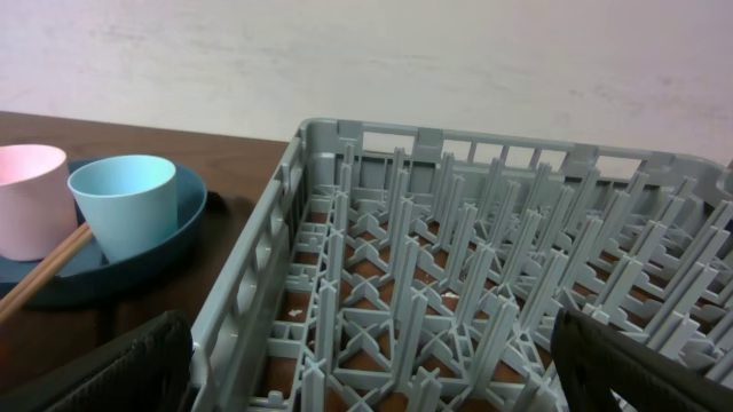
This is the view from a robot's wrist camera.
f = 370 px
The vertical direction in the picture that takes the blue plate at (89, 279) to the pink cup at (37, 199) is up.
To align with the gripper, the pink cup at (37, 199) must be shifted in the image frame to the right.
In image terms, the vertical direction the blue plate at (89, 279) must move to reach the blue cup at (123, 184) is up.
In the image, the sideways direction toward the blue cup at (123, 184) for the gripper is left.
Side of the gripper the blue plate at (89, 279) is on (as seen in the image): left
